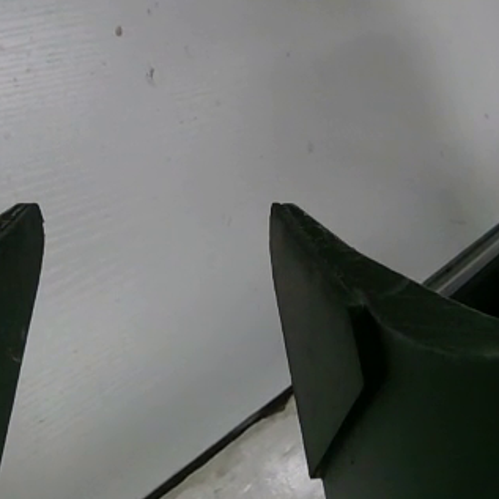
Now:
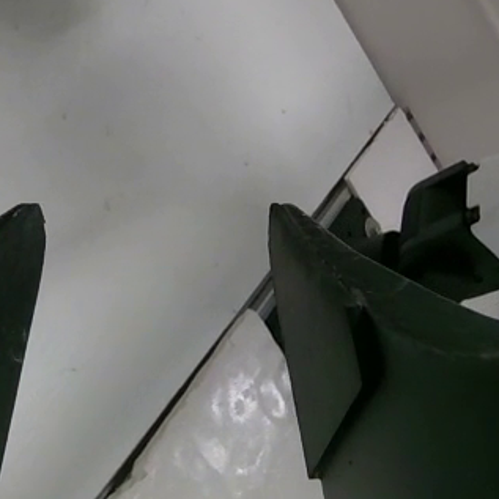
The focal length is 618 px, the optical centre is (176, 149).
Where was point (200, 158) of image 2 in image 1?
[401, 134]
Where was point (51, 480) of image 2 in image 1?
[217, 383]
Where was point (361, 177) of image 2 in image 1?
out of view
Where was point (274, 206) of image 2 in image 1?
on the gripper
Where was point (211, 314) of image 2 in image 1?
hidden
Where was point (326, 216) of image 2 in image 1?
out of view
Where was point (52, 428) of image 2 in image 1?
[228, 336]
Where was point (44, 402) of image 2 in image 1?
[226, 309]
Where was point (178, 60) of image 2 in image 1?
[398, 34]
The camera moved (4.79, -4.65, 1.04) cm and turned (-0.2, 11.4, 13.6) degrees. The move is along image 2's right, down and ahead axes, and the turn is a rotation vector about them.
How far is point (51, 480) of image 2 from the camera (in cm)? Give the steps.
Match in image 1: (217, 383)
Lens distortion: small
Corrected for the turn = (217, 383) rotated by (0.2, -11.4, -13.6) degrees = (148, 378)
Disparity in y = 378 - 480 = -102 px
Pixels from centre = 378 - 149 = 229 px
Depth = (focal length * move down - pixels from centre * move ahead) / disparity = (618 * (-4.65) - 229 * 1.04) / (-102) = (-2873.7 - 238.16) / (-102) = -3111.86 / (-102) = 30.5 cm
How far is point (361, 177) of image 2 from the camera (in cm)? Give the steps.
Match in image 1: out of view, so can't triangulate
Depth ~ 60.8 cm
